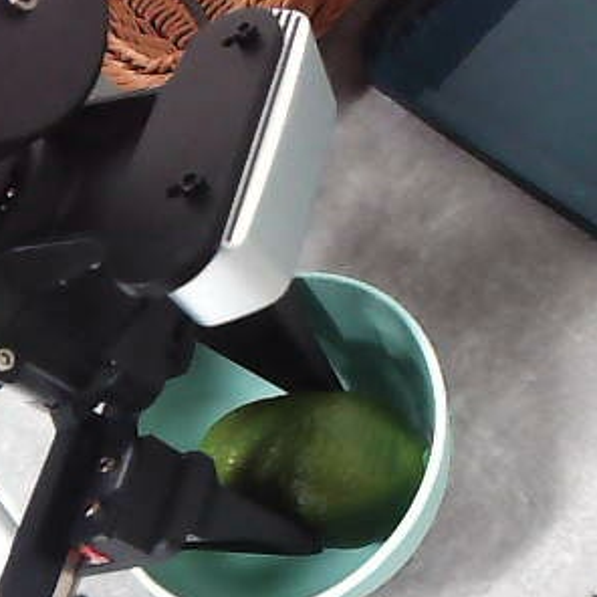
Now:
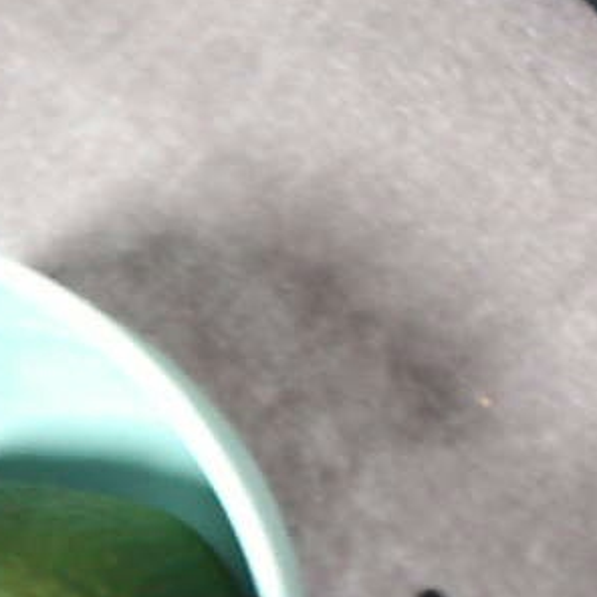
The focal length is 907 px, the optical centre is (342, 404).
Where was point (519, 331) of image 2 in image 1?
[544, 345]
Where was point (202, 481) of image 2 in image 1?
[404, 407]
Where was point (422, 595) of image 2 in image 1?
on the gripper
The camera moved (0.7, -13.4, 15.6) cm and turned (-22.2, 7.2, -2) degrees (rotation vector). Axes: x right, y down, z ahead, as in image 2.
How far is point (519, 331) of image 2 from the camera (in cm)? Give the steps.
Same point in image 1: (544, 345)
Lens distortion: small
Corrected for the turn = (544, 345) rotated by (22.2, -7.2, 2) degrees = (449, -26)
Shift in y = -26 - 331 = -357 px
Pixels from centre = -26 - 404 = -430 px
Depth = (focal length × move down - pixels from centre × move ahead) / shift = (907 × (-13.4) - (-430) × 15.6) / (-357) = (-12153.8 - (-6708)) / (-357) = -5445.8 / (-357) = 15.3 cm
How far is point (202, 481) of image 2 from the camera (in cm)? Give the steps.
Same point in image 1: (404, 407)
Lens distortion: small
Corrected for the turn = (404, 407) rotated by (22.2, -7.2, 2) degrees = (295, 37)
Shift in y = 37 - 481 = -444 px
Pixels from centre = 37 - 404 = -367 px
Depth = (focal length × move down - pixels from centre × move ahead) / shift = (907 × (-13.4) - (-367) × 15.6) / (-444) = (-12153.8 - (-5725.2)) / (-444) = -6428.6 / (-444) = 14.5 cm
